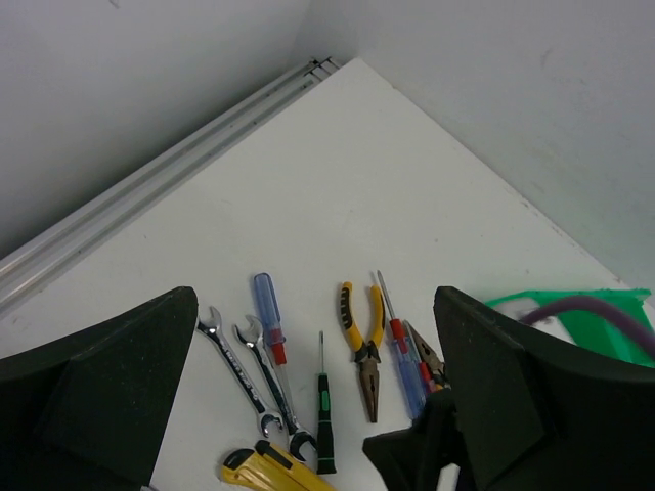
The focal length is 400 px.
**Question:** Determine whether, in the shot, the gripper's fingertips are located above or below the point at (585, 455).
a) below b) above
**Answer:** b) above

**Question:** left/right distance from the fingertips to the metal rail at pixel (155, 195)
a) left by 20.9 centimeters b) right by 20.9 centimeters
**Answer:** a) left by 20.9 centimeters

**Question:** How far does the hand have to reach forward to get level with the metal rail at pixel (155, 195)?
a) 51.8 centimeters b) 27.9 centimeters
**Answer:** b) 27.9 centimeters

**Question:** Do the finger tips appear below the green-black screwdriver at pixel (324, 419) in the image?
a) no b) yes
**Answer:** a) no

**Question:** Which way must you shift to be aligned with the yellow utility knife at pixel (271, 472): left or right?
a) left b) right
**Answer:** a) left

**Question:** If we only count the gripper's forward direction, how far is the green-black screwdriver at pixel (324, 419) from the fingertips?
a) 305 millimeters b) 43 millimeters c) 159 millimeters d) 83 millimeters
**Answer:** b) 43 millimeters

